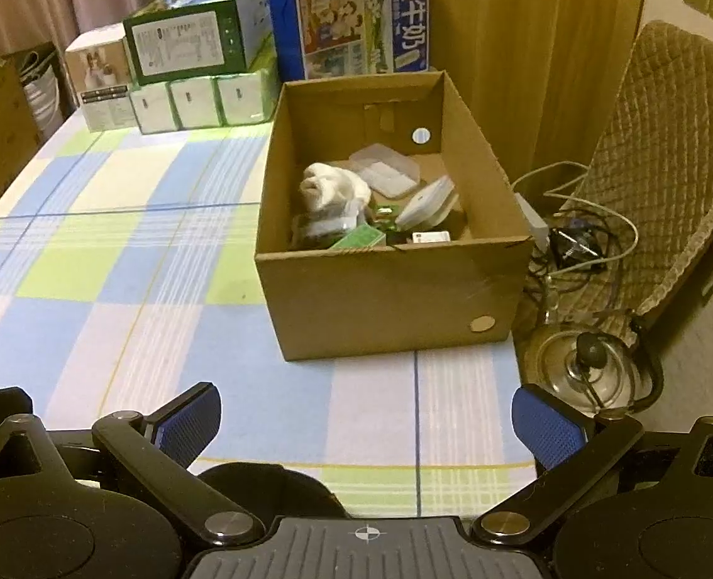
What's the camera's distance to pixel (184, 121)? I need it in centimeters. 75.3 centimeters.
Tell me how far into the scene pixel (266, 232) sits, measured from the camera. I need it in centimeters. 39.1 centimeters.
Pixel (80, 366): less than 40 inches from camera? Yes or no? Yes.
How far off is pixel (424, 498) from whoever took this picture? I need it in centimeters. 34.1 centimeters.
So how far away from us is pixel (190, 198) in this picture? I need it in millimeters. 630 millimeters.
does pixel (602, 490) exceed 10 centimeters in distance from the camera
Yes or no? No.
